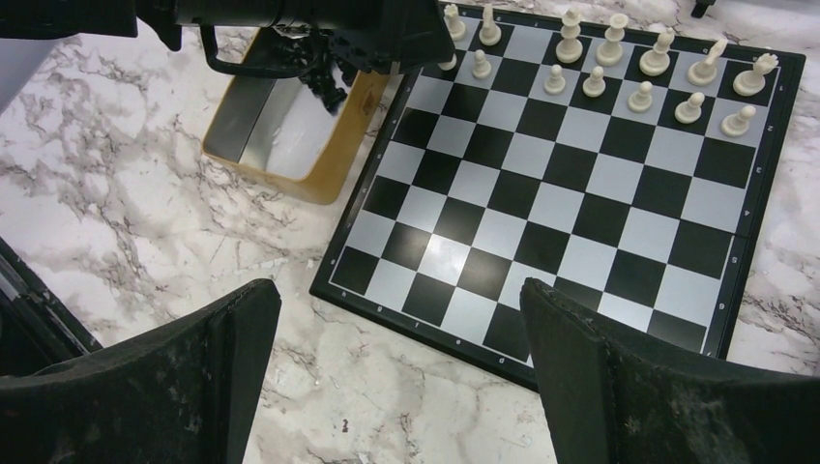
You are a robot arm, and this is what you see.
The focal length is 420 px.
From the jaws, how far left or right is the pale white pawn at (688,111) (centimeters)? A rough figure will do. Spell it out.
Right: twenty centimetres.
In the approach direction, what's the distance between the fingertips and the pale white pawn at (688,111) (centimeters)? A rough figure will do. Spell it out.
Seventeen centimetres.
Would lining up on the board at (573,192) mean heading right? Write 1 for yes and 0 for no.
1
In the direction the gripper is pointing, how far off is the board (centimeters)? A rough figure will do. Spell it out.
Fourteen centimetres.
